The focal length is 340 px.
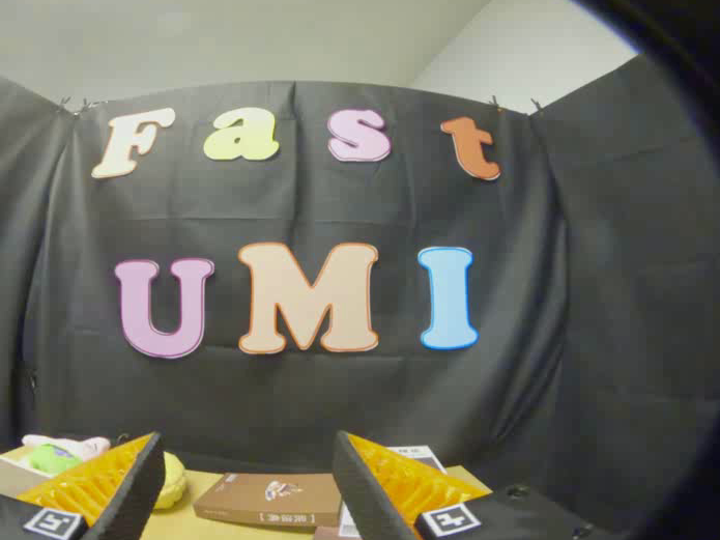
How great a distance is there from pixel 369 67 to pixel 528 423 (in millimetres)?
1831

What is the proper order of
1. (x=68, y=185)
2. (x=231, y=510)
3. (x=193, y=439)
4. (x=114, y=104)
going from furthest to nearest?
(x=114, y=104)
(x=68, y=185)
(x=193, y=439)
(x=231, y=510)

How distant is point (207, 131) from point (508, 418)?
1.371 m

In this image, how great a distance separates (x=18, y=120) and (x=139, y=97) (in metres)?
0.513

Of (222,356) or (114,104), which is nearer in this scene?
(222,356)

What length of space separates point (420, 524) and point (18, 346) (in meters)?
1.190

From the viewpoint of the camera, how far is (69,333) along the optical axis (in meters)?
0.735

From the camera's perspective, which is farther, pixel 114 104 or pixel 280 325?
pixel 114 104

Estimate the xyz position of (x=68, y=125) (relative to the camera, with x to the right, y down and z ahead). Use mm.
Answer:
(-1113, -768, 909)

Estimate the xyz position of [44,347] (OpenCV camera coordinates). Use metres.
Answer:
(-0.926, 0.249, 0.663)

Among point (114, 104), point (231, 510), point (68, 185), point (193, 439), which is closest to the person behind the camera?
point (231, 510)

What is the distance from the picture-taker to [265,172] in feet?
3.083

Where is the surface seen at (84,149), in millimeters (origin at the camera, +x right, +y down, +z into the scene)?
(-987, -589, 913)

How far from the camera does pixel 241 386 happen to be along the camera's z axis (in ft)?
2.568

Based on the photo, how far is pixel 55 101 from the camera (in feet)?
2.756

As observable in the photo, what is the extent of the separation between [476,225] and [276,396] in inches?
30.72

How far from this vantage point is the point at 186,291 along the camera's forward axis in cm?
82.6

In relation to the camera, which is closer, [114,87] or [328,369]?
[328,369]

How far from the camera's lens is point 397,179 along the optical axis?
0.982m

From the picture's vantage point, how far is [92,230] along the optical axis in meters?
0.840

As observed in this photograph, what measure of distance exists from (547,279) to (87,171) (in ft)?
5.234

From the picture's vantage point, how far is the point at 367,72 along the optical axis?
1.462 meters

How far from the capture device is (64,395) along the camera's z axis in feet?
2.196
